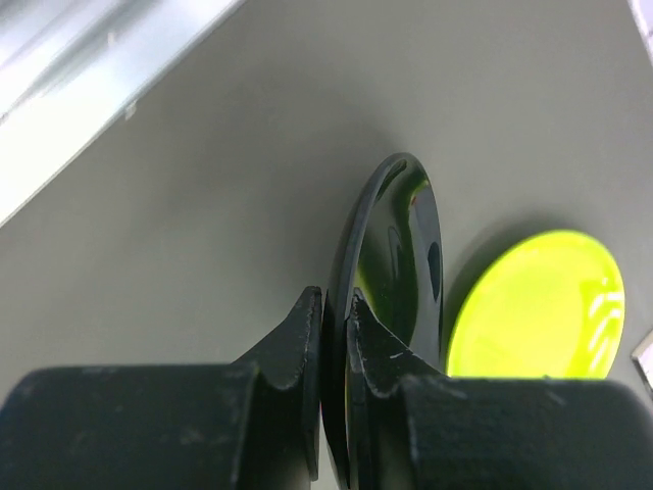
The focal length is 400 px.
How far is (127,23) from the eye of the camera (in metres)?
0.168

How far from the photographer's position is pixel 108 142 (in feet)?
0.547

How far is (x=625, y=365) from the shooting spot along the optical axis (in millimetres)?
326

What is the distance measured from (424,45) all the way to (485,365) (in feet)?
0.647

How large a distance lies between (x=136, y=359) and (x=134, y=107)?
0.377 feet

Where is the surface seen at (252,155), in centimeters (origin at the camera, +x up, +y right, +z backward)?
(4.2, -3.7, -18.7)

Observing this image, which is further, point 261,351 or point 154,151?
point 154,151

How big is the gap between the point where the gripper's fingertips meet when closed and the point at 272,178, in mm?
73

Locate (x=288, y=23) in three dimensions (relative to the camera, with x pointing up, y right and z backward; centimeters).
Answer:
(10.2, -2.0, -18.3)

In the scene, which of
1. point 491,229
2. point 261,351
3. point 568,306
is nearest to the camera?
point 261,351

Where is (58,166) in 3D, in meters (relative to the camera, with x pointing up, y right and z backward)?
(0.033, -0.115, -0.166)

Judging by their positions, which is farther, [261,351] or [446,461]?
[261,351]

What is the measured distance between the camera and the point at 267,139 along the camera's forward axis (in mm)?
188

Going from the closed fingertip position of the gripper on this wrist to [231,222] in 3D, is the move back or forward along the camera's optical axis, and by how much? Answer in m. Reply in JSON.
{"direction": "forward", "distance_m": 0.041}

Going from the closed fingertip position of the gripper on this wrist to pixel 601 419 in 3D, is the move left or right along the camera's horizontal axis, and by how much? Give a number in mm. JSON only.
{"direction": "right", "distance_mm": 20}

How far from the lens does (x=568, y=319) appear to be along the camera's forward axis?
279 millimetres

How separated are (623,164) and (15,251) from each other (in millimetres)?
362

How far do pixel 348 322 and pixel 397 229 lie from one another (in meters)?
0.103

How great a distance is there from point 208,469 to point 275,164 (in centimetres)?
17.3

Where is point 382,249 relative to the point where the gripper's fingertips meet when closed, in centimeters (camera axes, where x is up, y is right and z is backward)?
(1.7, 2.4, -4.6)

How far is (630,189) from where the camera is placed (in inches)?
11.27

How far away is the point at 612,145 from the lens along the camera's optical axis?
0.892 ft

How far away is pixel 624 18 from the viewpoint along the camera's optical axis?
0.254 metres

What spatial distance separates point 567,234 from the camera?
25.0 cm

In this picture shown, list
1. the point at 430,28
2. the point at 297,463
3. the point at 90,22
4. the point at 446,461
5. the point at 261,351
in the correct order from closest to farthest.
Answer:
the point at 446,461 → the point at 297,463 → the point at 261,351 → the point at 90,22 → the point at 430,28

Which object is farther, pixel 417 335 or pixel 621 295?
pixel 621 295

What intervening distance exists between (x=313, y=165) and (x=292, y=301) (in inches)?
2.78
